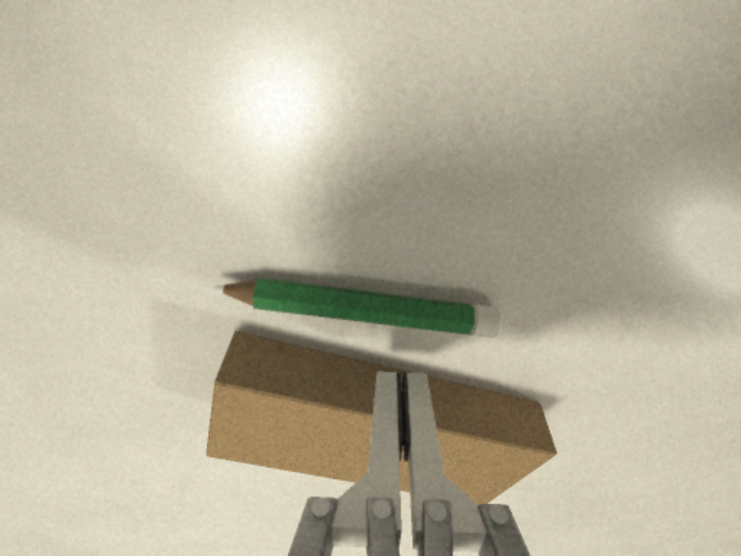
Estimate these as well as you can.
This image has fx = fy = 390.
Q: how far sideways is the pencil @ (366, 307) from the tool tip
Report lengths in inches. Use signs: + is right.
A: -0.5
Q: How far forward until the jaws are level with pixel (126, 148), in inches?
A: 0.3
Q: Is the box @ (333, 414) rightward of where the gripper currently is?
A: No.
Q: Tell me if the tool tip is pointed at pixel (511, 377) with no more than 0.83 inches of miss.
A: No.
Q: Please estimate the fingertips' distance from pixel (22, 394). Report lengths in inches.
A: 7.1
